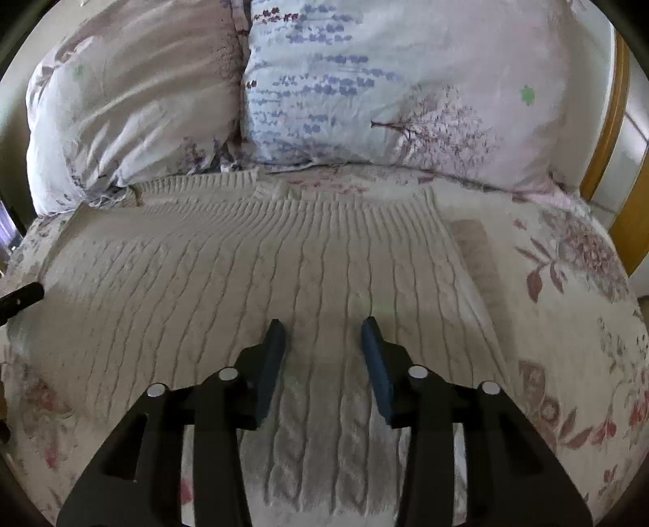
<question>What's the z-distance of the point at 381,71 from the camera in inches? Reply in plain English.</question>
<answer>The point at 381,71 appears at a camera distance of 6.8 in.</answer>
<question>What's the z-distance of the point at 168,300 from the camera in inches? Reply in plain English.</question>
<answer>The point at 168,300 appears at a camera distance of 5.0 in.</answer>
<question>What's the z-distance of the point at 351,372 from the camera in inches? Reply in plain English.</question>
<answer>The point at 351,372 appears at a camera distance of 4.2 in.</answer>
<question>What's the z-distance of the point at 456,284 from the camera in inches? Reply in plain English.</question>
<answer>The point at 456,284 appears at a camera distance of 5.4 in.</answer>
<question>What's the z-distance of the point at 473,145 from the camera in inches? Reply in plain English.</question>
<answer>The point at 473,145 appears at a camera distance of 8.1 in.</answer>
<question>What's the z-distance of the point at 306,245 from the camera in inches? Reply in plain English.</question>
<answer>The point at 306,245 appears at a camera distance of 6.5 in.</answer>
